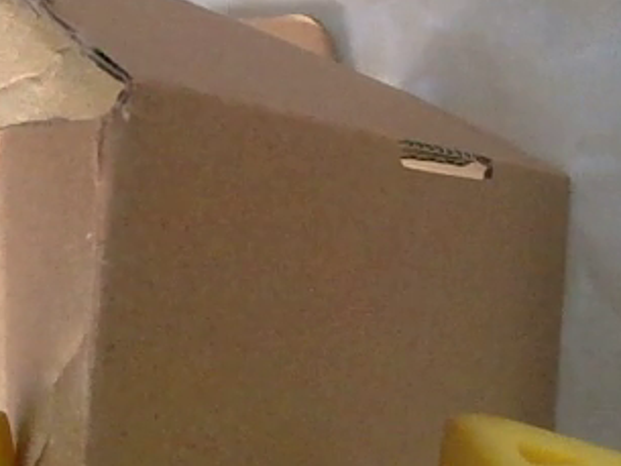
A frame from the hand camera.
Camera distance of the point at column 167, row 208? 7.9 centimetres.
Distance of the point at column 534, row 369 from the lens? 18.0 centimetres.
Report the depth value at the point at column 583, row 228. 19.7 centimetres.
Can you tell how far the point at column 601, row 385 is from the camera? 19.6 centimetres.
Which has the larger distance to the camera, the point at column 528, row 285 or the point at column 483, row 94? The point at column 483, row 94.
